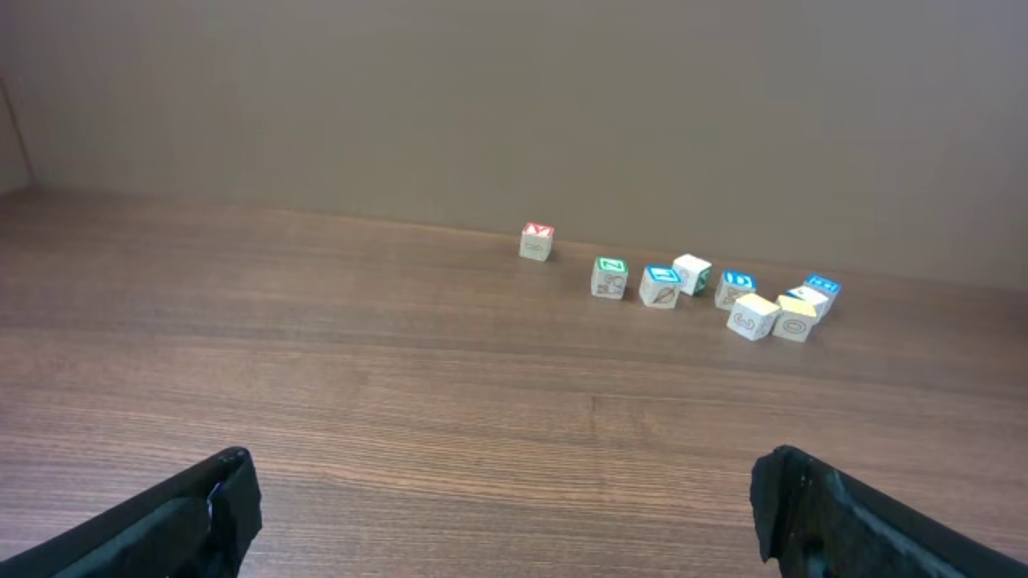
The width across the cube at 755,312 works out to 4cm.
